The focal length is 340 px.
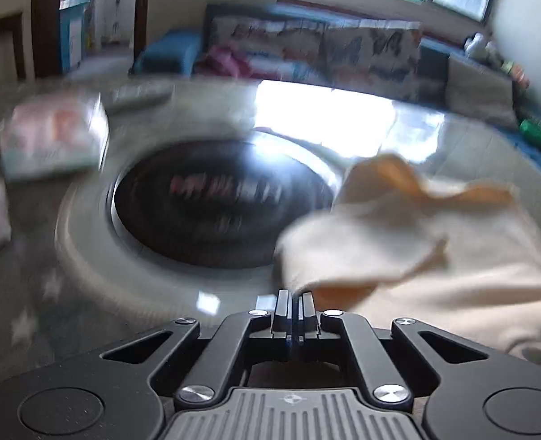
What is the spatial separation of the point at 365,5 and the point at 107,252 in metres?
2.727

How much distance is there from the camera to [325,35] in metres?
1.627

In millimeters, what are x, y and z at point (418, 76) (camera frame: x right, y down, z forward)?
(931, -917, 1837)

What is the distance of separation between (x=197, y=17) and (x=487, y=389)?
81.48 inches

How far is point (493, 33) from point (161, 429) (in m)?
3.441

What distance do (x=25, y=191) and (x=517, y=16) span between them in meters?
3.295

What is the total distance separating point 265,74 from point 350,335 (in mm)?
1588

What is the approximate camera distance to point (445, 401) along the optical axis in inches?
2.13

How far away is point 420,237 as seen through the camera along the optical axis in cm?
28.9

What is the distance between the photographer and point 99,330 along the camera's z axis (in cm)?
20.4

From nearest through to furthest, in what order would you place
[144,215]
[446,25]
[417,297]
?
1. [417,297]
2. [144,215]
3. [446,25]

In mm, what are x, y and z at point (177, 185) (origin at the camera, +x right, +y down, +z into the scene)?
(-100, -37, 346)

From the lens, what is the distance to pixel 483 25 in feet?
7.388

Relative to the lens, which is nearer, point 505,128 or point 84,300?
point 84,300

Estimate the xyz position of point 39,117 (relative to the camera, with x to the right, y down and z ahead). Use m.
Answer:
(-0.260, -0.113, 0.294)

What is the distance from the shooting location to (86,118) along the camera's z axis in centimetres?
31.3

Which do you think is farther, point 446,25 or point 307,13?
point 446,25

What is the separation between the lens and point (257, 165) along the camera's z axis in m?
0.394

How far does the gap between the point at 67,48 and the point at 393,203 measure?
3162mm

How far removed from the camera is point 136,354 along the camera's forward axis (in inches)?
3.23

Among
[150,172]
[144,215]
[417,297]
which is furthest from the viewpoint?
[150,172]

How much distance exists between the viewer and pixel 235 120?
489mm

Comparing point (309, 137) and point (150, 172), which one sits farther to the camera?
point (309, 137)
